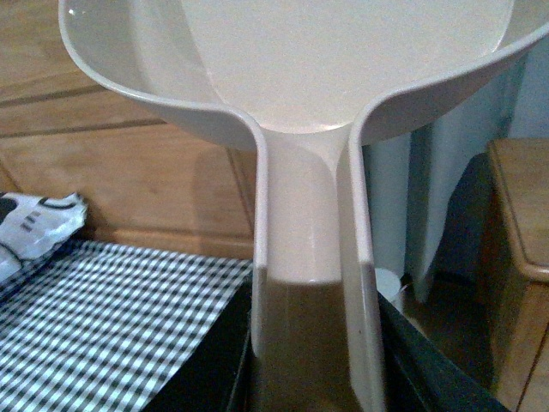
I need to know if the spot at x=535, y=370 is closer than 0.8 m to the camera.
Yes.
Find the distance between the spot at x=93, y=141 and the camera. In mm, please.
662 mm.
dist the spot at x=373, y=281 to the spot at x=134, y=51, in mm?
184 mm.
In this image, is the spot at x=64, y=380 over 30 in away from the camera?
No.
